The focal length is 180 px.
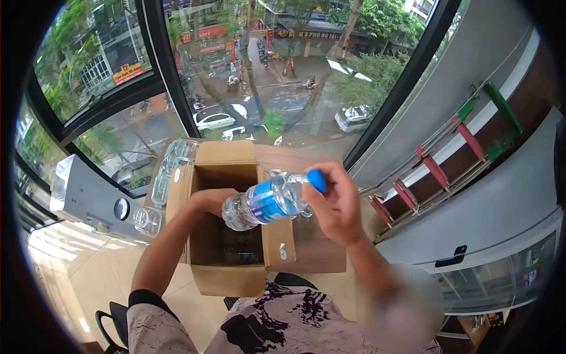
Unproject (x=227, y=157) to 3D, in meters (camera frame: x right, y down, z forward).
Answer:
(-0.161, -0.017, 0.436)

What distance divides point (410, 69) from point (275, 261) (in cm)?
93.8

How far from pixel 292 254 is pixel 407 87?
890 mm

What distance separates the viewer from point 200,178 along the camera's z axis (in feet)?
1.42

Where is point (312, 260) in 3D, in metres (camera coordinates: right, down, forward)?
(0.084, 0.388, 0.659)

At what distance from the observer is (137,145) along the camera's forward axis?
607.3cm

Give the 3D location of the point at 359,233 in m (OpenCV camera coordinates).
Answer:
(0.097, 0.099, 0.235)

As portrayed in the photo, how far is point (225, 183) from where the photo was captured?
49.5 cm

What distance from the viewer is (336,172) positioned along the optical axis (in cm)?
23.4

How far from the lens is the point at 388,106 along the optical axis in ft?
2.91

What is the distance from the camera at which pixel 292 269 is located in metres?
0.57

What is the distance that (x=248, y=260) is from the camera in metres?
0.59

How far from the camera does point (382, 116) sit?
949 mm

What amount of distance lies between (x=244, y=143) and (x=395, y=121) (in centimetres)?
82.4

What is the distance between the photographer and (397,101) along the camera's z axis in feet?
2.66

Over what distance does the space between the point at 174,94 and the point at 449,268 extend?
146.1 centimetres
